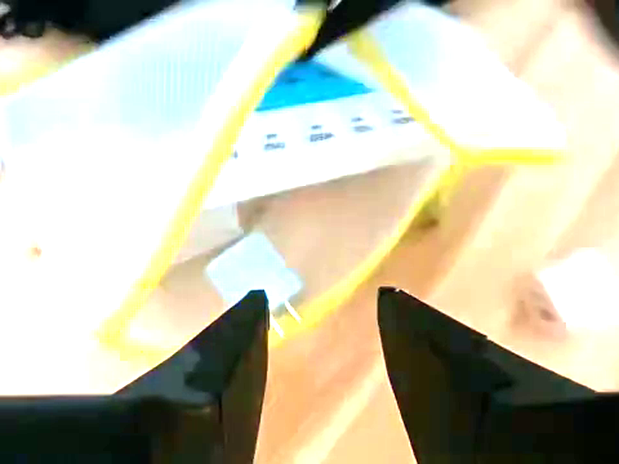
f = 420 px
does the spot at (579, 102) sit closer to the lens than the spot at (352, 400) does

No.

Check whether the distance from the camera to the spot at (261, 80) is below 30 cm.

Yes.

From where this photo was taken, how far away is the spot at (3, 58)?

28.6 cm.

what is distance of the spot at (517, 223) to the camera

29.6 cm.

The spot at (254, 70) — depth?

13.6 cm.

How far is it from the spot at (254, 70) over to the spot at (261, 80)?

0.4 cm.

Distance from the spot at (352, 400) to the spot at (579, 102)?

28.5 cm.

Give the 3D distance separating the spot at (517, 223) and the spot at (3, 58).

38.2 cm.

